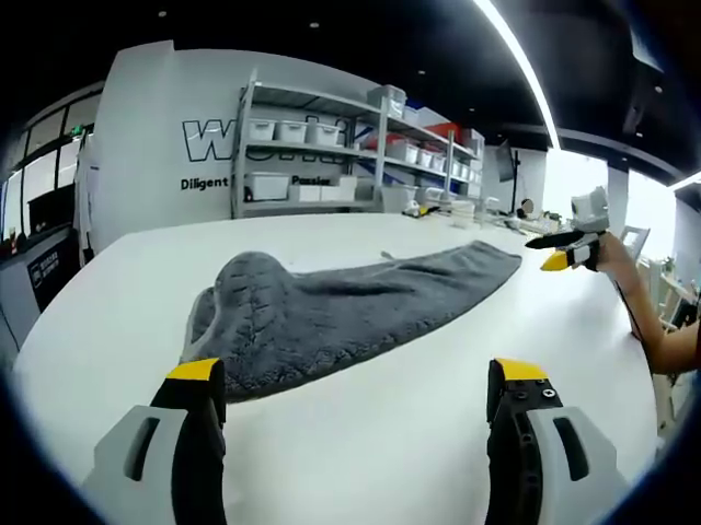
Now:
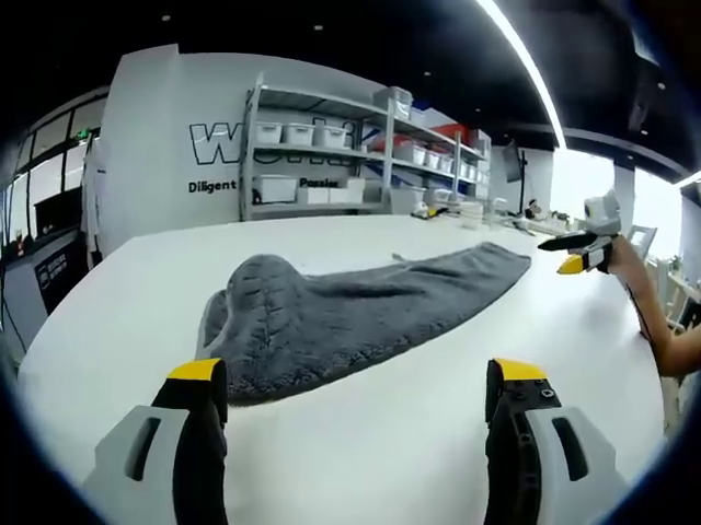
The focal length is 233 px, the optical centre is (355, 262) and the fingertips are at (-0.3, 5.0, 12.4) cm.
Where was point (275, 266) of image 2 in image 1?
[262, 263]
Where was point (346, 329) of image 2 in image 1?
[331, 327]
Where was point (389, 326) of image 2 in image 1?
[375, 324]
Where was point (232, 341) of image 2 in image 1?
[219, 338]
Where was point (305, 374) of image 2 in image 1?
[289, 371]
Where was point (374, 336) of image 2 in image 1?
[359, 334]
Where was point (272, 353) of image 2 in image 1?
[257, 350]
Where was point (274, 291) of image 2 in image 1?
[261, 288]
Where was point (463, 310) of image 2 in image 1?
[452, 308]
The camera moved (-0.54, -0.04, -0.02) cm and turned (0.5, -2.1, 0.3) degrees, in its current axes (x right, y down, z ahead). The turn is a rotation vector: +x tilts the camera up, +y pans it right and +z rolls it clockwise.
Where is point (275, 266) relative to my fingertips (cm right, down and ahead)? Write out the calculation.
Same point in image 1: (262, 263)
Lens distortion: small
Without the rotation = (262, 263) rotated by (-0.5, 2.1, -0.3) degrees = (272, 265)
Parallax in x = 272 - 275 = -3 px, too small to triangulate
Depth ≈ 23.3 cm
Right of the camera ≈ -8.3 cm
Down from the camera ≈ 0.4 cm
Offset = (right, down, depth) - fingertips = (-8.3, 0.4, 23.3) - (-0.3, 5.0, 12.4) = (-8.0, -4.6, 10.9) cm
Between the fingers? no
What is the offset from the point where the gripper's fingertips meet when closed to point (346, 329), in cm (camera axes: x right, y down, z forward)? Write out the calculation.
Same point in image 1: (331, 327)
Lens distortion: small
Without the rotation = (331, 327) rotated by (-0.5, 2.1, -0.3) degrees = (340, 329)
Parallax in x = 340 - 346 = -6 px, too small to triangulate
Depth ≈ 21.4 cm
Right of the camera ≈ -0.8 cm
Down from the camera ≈ 6.4 cm
Offset = (right, down, depth) - fingertips = (-0.8, 6.4, 21.4) - (-0.3, 5.0, 12.4) = (-0.5, 1.4, 9.0) cm
Between the fingers? no
